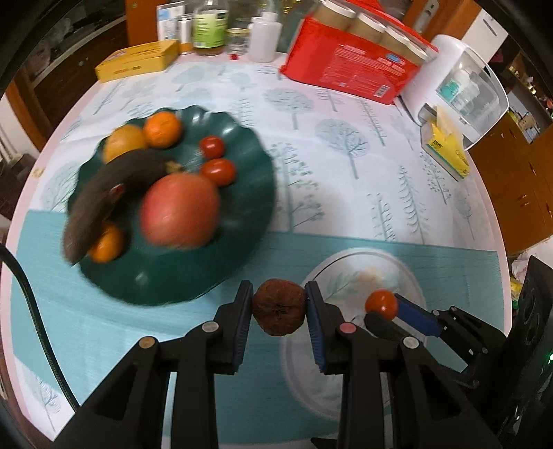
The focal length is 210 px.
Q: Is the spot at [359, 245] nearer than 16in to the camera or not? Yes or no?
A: yes
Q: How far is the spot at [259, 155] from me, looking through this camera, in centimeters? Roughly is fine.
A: The spot at [259, 155] sits about 22cm away.
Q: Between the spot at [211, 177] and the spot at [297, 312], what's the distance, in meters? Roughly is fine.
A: Roughly 0.15m.
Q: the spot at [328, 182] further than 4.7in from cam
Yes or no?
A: yes
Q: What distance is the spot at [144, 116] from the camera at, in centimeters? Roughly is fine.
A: The camera is 24cm from the spot at [144, 116].
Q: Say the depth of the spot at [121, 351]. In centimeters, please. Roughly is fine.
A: The spot at [121, 351] sits about 14cm away.
